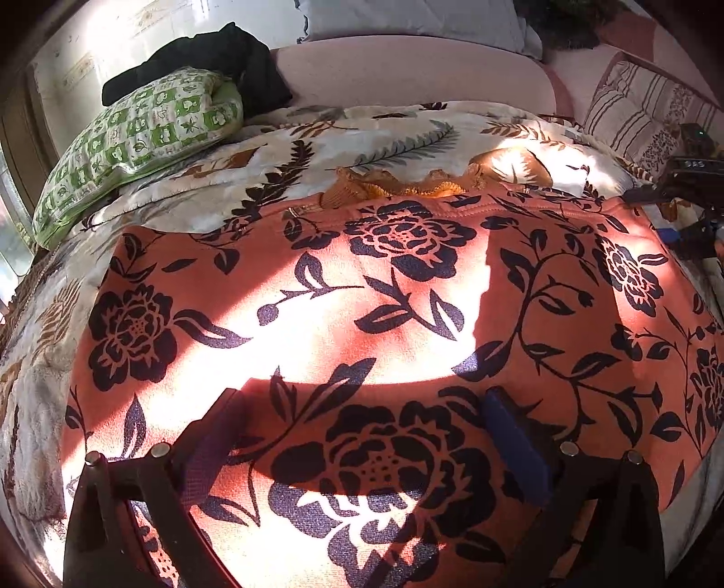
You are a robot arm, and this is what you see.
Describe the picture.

A gripper is held over an orange-red fabric item with dark floral print, spread on a leaf-patterned blanket in patchy sunlight, with a green checked pillow and a dark cloth behind it.

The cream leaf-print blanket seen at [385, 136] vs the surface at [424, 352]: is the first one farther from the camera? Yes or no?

Yes

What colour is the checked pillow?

The checked pillow is green and white.

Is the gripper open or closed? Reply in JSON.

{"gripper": "open"}

